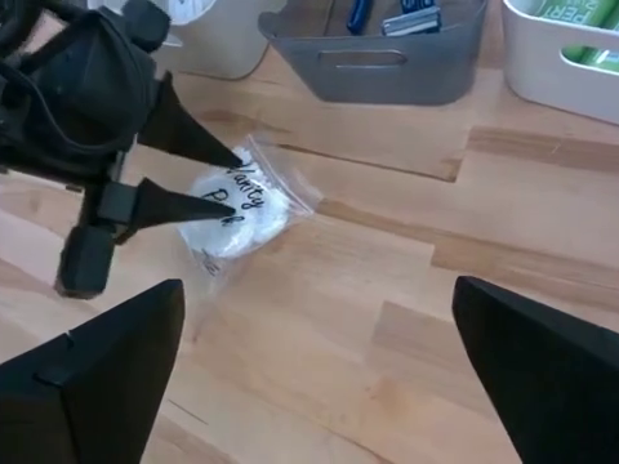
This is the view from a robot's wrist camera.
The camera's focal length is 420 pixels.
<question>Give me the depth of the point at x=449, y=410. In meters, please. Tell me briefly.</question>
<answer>The point at x=449, y=410 has a depth from the camera of 0.247 m.</answer>
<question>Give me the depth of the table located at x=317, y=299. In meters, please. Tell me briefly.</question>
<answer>The table located at x=317, y=299 has a depth from the camera of 0.289 m.</answer>
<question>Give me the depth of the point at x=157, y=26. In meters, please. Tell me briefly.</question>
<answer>The point at x=157, y=26 has a depth from the camera of 0.238 m.</answer>
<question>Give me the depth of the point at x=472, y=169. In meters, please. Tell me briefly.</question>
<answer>The point at x=472, y=169 has a depth from the camera of 0.280 m.</answer>
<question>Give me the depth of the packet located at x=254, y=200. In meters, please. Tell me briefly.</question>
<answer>The packet located at x=254, y=200 has a depth from the camera of 0.303 m.</answer>
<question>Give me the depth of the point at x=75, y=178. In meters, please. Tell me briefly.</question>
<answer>The point at x=75, y=178 has a depth from the camera of 0.217 m.</answer>
